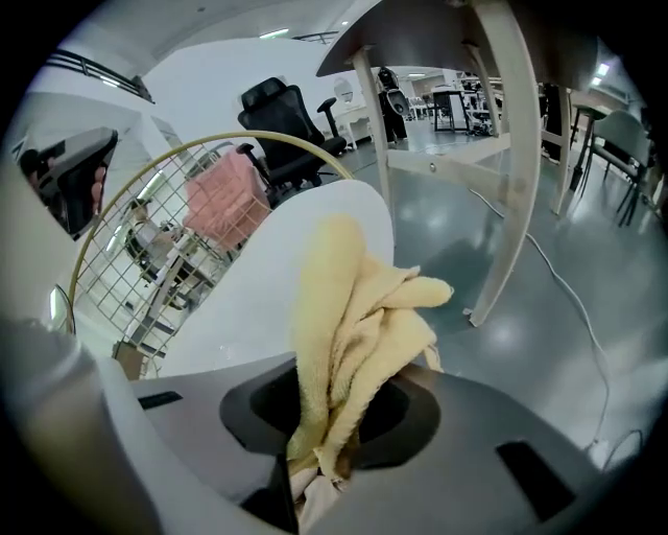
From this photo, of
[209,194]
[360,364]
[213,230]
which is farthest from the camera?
[209,194]

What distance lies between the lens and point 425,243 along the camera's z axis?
2.279ft

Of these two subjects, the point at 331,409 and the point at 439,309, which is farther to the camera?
the point at 439,309

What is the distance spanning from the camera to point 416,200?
955mm

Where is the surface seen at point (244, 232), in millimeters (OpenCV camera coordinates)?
(-664, -258, 1056)

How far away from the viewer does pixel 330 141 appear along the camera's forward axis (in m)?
0.84

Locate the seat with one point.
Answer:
(261, 293)

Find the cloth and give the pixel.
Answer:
[350, 334]

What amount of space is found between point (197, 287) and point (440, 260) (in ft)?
5.67

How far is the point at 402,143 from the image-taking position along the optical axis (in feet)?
6.99

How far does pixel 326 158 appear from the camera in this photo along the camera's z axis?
0.689 ft

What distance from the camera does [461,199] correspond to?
800 mm

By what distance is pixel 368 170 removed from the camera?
5.295 ft

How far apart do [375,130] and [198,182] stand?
5.061ft

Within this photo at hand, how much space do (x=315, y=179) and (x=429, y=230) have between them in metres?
0.80

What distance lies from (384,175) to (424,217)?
50.3 cm

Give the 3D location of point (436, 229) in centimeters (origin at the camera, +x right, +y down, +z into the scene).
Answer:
(53.4, -19.9, 72.5)

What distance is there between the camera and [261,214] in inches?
41.27

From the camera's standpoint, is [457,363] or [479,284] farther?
[479,284]
